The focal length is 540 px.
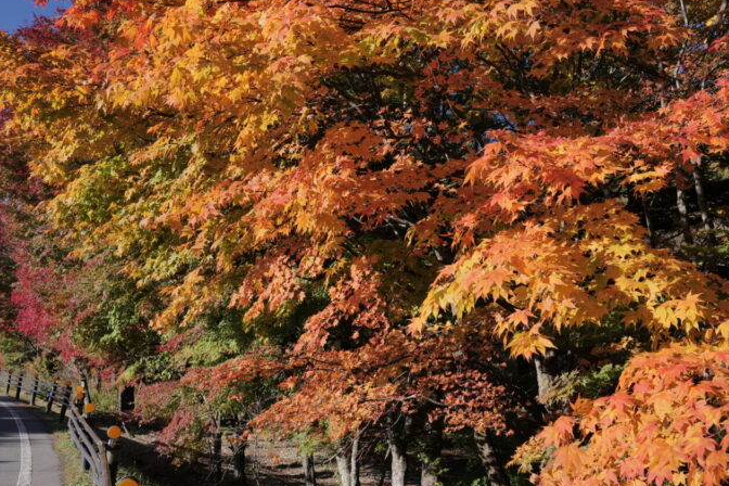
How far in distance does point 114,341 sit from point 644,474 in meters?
15.2

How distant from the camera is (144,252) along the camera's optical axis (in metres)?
12.1

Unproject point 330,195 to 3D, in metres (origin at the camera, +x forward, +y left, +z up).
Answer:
(5.52, 0.33, 0.46)

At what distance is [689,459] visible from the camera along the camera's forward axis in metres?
3.37

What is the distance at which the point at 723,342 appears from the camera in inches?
178

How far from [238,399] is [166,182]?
202 inches

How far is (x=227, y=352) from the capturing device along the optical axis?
1263 centimetres

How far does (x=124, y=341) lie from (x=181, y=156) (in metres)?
9.38

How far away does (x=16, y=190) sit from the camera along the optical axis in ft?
67.2

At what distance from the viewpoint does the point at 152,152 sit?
28.7ft

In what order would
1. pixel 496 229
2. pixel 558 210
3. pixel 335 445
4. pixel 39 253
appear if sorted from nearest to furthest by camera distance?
pixel 558 210
pixel 496 229
pixel 335 445
pixel 39 253

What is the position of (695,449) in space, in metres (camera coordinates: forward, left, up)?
(3.24, -2.07, -1.29)

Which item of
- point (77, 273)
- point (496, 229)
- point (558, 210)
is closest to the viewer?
point (558, 210)

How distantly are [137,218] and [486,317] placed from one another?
6459 millimetres

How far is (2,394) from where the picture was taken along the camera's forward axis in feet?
79.0

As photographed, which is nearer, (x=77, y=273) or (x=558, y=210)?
(x=558, y=210)

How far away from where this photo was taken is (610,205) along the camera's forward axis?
519 centimetres

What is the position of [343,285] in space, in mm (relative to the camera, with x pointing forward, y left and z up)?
(8188, 305, -657)

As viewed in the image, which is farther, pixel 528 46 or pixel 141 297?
pixel 141 297

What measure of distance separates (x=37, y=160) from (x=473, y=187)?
975 centimetres

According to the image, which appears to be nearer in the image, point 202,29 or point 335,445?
point 202,29

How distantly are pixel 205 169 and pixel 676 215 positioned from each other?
10344mm

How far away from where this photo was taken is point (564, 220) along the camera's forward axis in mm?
5078
